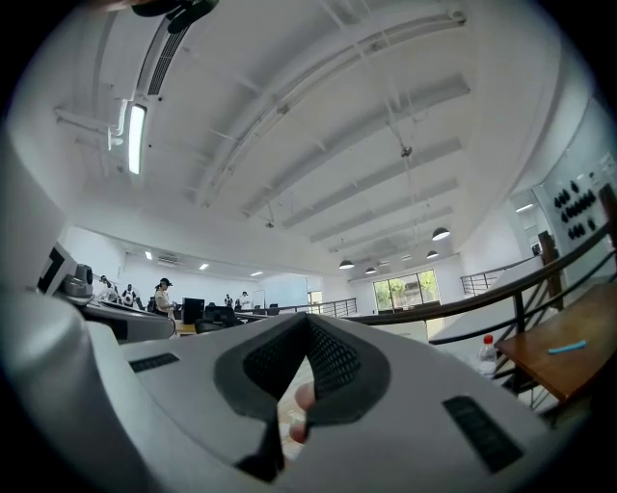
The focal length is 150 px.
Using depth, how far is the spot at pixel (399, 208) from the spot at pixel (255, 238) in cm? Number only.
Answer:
458
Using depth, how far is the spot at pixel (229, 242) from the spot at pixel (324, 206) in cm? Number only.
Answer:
284
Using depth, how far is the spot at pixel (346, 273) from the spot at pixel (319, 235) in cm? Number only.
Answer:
262
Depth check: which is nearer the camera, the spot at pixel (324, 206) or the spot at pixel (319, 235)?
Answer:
spot at pixel (324, 206)
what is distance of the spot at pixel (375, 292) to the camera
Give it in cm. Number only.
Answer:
614
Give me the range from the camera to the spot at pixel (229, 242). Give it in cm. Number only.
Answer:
371
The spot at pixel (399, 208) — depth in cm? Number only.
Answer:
406
